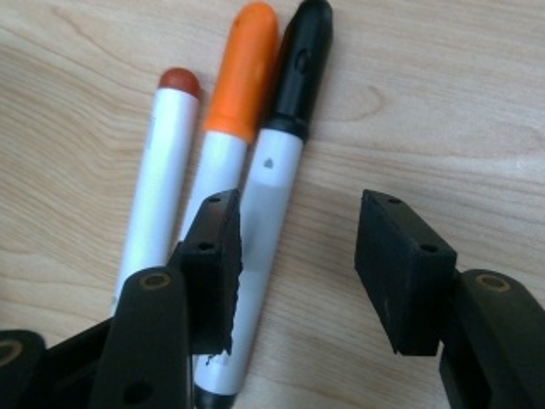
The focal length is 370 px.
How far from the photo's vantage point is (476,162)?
11.8 cm

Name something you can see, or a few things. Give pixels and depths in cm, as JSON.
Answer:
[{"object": "red-capped marker", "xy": [159, 171], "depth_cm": 12.1}, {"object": "black marker", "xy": [278, 171], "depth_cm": 11.3}, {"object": "orange-capped marker", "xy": [232, 120], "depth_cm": 11.7}]

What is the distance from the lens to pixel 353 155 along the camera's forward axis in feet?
0.410

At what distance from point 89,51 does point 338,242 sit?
123mm

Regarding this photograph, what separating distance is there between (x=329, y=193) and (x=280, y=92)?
37 millimetres

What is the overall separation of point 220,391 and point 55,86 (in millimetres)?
133

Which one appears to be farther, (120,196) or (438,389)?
(120,196)

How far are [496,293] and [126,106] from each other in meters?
0.133

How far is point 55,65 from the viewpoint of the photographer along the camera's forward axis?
0.149 meters

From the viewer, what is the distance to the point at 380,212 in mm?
84

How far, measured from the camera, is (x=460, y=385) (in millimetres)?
65

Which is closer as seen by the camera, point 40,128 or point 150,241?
point 150,241

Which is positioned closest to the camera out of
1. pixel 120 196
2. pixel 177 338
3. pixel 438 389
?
pixel 177 338

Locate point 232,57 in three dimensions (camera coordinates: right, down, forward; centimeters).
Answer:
(-1.3, -4.8, 11.9)

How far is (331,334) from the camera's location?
12.0cm

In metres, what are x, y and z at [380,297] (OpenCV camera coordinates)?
(0.024, 0.021, 0.084)

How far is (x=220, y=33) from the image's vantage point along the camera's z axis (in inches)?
5.42

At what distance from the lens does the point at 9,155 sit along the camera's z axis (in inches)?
5.82
